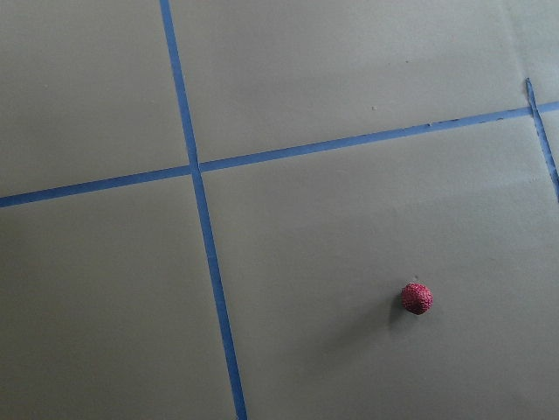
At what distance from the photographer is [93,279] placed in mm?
395

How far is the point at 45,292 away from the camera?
0.388 meters

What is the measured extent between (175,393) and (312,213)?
0.727 feet

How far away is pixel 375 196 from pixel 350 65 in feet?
0.497

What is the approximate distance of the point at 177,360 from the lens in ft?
1.286

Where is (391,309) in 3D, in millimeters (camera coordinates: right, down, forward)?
(116, 101, 422)

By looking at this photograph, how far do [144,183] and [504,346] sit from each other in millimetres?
413

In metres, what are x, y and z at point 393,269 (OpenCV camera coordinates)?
(0.120, 0.061, 0.429)

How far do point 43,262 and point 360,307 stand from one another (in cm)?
31.7

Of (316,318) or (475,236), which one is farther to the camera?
(475,236)

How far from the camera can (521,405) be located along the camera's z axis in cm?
42.3

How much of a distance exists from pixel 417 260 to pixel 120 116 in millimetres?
347

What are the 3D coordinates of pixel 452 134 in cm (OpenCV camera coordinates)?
(19.5, -8.8, 46.0)

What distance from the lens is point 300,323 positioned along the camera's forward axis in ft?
1.346

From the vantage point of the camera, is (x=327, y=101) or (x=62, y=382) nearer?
(x=62, y=382)

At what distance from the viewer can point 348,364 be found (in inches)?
16.12

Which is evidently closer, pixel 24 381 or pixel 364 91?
pixel 24 381

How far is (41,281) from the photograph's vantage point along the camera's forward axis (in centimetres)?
38.9

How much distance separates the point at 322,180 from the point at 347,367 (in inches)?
7.61

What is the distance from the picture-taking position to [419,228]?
0.439 meters

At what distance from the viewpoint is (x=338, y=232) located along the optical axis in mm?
429
